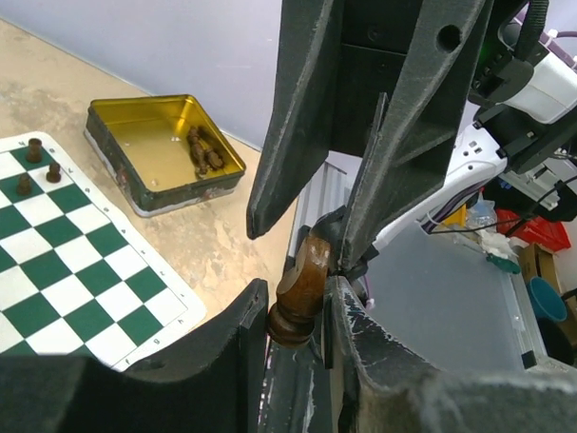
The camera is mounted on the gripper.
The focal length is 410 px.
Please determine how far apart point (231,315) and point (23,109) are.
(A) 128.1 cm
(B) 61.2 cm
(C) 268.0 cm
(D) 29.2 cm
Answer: (B) 61.2 cm
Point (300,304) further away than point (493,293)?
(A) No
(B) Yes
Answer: (A) No
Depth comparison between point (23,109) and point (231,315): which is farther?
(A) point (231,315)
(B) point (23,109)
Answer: (B) point (23,109)
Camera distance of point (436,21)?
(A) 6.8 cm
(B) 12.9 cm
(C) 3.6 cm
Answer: (B) 12.9 cm
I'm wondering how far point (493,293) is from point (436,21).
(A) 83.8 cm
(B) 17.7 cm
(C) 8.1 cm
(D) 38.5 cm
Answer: (A) 83.8 cm
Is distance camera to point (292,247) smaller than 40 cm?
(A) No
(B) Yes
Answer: (A) No
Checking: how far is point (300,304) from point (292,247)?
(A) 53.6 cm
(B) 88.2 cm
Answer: (A) 53.6 cm
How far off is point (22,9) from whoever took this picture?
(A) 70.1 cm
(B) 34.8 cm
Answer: (A) 70.1 cm
